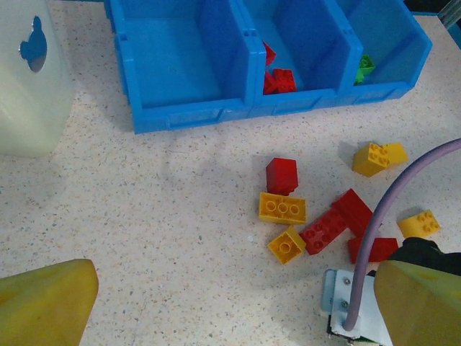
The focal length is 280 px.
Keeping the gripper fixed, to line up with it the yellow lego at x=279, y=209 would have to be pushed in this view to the left.
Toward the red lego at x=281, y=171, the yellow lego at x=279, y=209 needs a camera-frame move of 0.5 cm right, 4.8 cm up and 1.1 cm forward.
